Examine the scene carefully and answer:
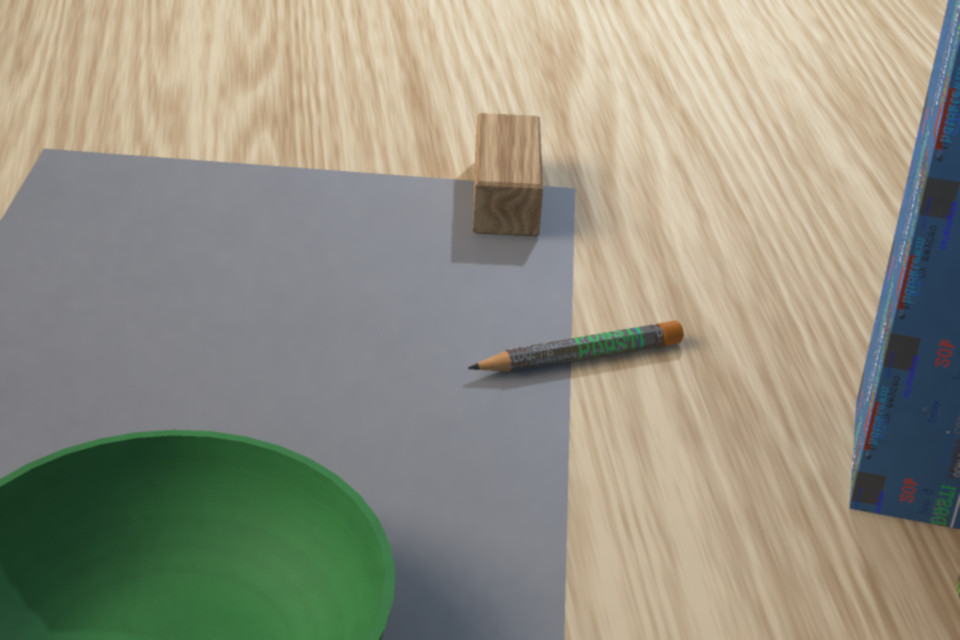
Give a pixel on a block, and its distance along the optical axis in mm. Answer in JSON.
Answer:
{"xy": [508, 175], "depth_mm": 700}

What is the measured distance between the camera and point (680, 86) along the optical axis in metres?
0.84

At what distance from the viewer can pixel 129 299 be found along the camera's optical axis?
2.144ft

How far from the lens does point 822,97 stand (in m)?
0.84

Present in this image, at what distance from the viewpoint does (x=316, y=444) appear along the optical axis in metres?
0.58

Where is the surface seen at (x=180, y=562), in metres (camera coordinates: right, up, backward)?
(-0.096, -0.078, -0.520)

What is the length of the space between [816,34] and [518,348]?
14.71 inches

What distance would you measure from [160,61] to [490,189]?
233 mm

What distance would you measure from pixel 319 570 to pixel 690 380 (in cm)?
18.7

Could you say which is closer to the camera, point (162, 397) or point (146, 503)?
point (146, 503)

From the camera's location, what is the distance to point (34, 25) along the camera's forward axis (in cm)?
86.4

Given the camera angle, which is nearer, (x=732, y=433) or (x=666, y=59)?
(x=732, y=433)

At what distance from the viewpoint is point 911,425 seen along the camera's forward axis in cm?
54.3

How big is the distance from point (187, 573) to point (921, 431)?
0.25 metres

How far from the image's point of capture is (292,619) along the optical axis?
1.647ft

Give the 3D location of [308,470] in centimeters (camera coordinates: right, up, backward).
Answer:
(-5.4, -4.8, -51.3)

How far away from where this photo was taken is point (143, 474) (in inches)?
20.63
